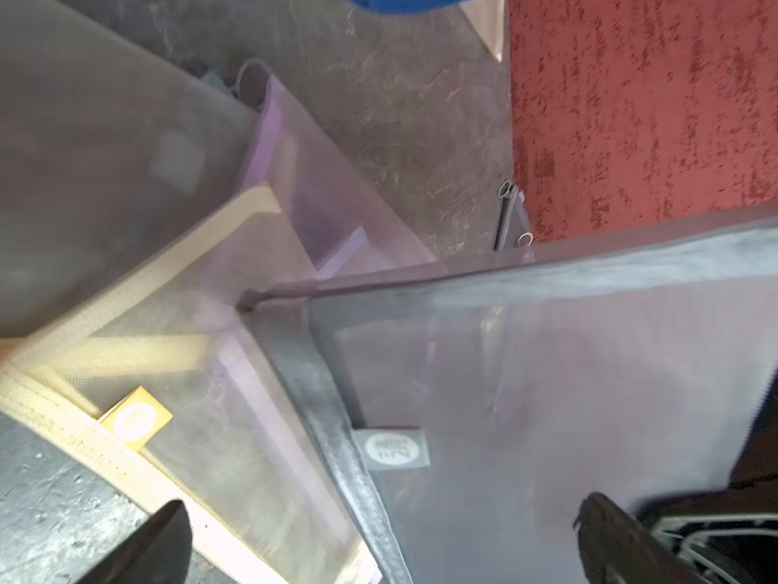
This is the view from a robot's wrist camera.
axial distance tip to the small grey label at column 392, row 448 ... 0.017 m
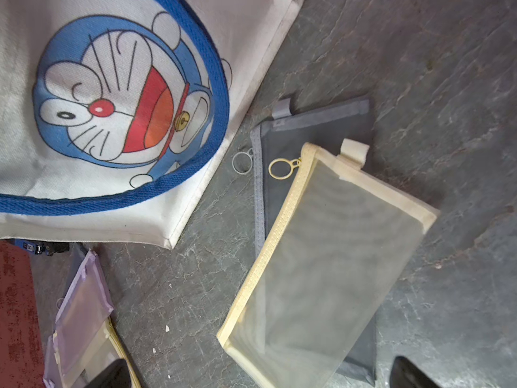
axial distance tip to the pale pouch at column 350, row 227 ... 0.152 m
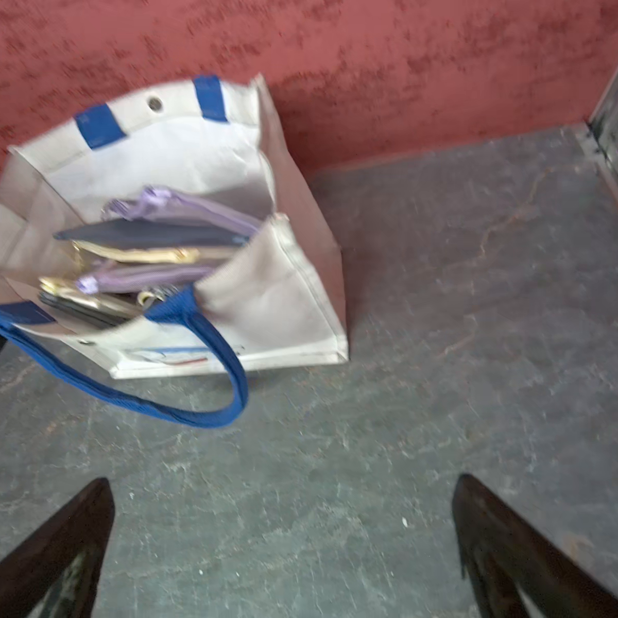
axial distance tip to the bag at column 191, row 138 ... 0.319 m
